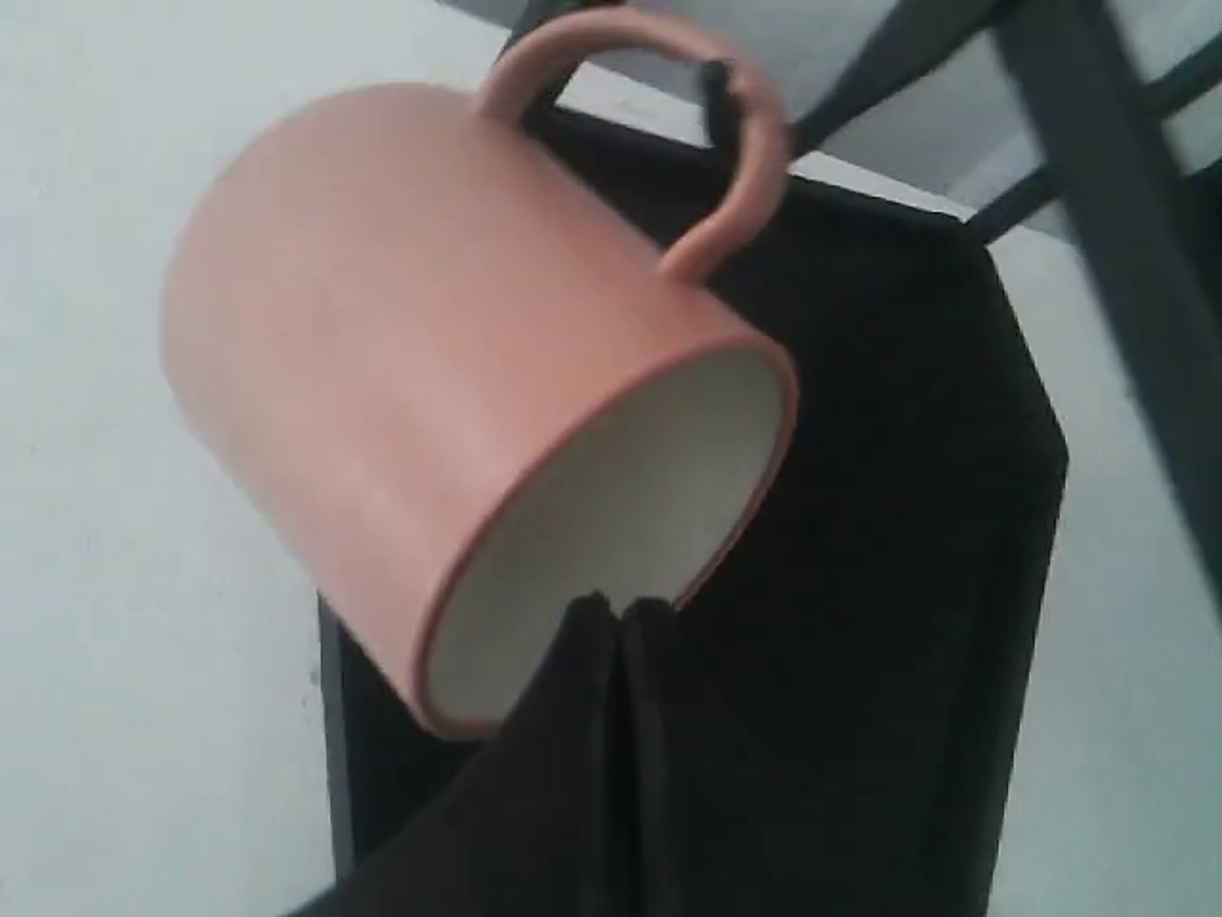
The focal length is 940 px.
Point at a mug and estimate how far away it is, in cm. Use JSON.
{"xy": [493, 411], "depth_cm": 12.9}
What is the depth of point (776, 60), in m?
0.66
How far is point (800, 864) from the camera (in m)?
0.07
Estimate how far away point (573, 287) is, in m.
0.14
